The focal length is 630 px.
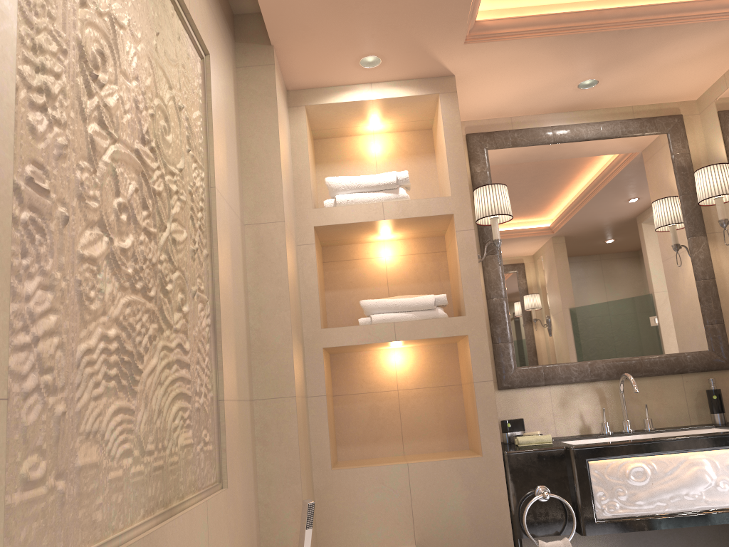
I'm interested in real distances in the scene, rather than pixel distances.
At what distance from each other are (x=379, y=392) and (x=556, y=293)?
1.00 m

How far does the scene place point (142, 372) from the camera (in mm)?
1248

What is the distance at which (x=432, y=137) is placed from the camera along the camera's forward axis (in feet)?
10.5

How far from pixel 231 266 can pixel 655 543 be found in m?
2.26

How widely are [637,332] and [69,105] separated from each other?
278 cm

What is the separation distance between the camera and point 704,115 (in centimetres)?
326

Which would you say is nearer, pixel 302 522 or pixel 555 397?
pixel 302 522

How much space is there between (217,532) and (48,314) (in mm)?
911

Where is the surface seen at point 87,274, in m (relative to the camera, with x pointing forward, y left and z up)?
(1.05, 0.46, 0.00)

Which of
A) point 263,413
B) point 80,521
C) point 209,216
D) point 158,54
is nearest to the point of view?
point 80,521

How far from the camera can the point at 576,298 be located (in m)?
3.11

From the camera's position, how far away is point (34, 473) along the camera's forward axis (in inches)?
33.1

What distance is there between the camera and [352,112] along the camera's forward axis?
2.94 m

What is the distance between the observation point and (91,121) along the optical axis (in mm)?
1135

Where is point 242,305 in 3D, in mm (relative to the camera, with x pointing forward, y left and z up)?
(2172, 420, -111)

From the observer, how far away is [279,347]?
7.38ft

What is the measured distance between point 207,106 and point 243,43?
0.64m

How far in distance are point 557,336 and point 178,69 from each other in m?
2.16

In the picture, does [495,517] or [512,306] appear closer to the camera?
[495,517]

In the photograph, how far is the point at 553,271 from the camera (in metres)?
3.14

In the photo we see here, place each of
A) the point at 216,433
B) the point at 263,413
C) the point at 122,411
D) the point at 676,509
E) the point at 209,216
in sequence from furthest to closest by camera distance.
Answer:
the point at 676,509 → the point at 263,413 → the point at 209,216 → the point at 216,433 → the point at 122,411

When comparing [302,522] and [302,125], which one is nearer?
[302,522]

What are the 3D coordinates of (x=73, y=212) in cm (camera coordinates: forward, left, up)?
(102, 47, 10)
